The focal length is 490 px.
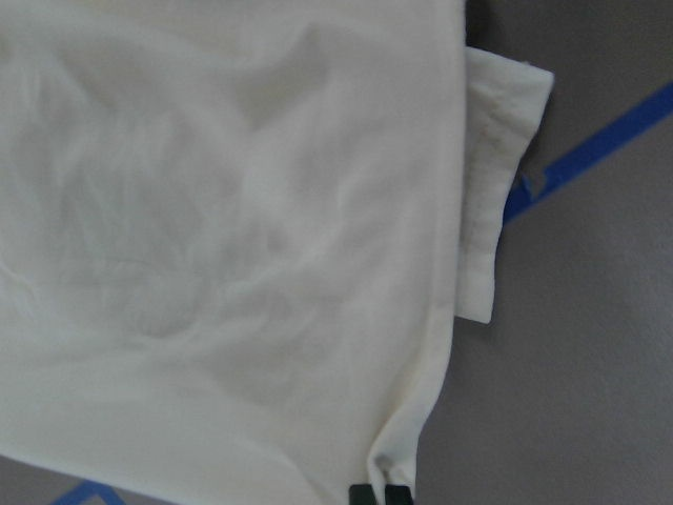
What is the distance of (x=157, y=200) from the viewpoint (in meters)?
0.216

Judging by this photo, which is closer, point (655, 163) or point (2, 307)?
point (655, 163)

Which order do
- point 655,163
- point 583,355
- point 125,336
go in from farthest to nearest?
point 125,336, point 583,355, point 655,163

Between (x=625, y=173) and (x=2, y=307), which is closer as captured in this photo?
(x=625, y=173)

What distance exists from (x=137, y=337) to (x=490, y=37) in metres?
0.201

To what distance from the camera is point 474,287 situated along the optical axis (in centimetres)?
20.2

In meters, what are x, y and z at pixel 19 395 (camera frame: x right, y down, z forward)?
(-0.162, 0.074, 0.247)

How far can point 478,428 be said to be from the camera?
0.737 feet

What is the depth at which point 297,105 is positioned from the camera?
0.194 metres

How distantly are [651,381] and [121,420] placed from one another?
0.243 metres

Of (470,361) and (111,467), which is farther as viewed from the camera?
(111,467)

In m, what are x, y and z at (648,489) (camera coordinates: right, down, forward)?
(0.140, 0.108, 0.218)

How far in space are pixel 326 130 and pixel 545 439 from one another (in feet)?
0.552

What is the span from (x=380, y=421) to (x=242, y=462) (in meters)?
0.077

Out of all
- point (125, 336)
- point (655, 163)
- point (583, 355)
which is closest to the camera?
point (655, 163)

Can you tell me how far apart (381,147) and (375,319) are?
6.6 cm

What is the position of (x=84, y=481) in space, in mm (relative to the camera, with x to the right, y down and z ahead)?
(-141, 128, 269)

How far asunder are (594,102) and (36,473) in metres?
0.338

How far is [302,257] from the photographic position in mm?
201

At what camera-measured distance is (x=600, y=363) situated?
0.687ft

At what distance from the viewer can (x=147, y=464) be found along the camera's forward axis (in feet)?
0.764

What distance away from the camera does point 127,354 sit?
0.766ft

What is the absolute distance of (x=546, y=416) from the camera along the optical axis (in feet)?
0.717
